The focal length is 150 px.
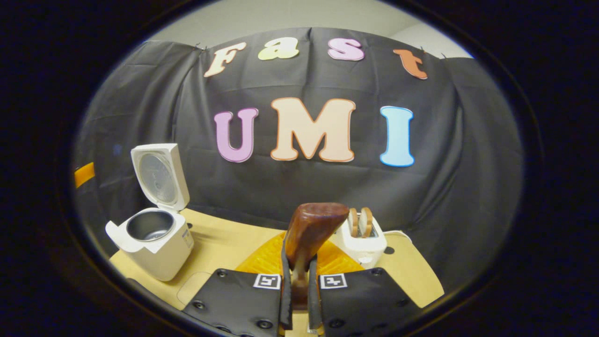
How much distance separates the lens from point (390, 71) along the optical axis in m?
0.485

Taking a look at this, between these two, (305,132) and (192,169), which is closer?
(305,132)

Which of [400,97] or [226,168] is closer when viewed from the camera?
[400,97]

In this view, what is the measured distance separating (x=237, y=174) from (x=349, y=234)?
0.610 meters

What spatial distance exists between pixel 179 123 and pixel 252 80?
527mm

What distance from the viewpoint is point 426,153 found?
20.12 inches

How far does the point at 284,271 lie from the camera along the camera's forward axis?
7.8 centimetres

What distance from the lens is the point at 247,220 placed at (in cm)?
77.1

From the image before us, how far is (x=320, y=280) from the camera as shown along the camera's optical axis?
0.064m

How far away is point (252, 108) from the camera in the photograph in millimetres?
645

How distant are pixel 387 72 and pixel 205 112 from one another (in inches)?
40.69

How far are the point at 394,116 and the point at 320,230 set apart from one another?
2.264ft

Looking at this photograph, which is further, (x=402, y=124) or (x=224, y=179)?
(x=224, y=179)

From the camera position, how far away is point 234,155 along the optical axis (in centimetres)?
71.5

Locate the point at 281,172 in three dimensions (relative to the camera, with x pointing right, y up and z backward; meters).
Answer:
(-0.080, -0.009, -0.683)

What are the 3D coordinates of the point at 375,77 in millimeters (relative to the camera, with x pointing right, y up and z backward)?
(364, 504, -514)

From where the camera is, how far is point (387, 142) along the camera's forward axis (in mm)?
564

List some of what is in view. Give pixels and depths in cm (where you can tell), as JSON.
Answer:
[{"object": "white toaster-like box", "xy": [362, 239], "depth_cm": 32.5}, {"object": "cooker", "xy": [152, 236]}, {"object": "brown bowl", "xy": [311, 227], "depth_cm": 7.8}]
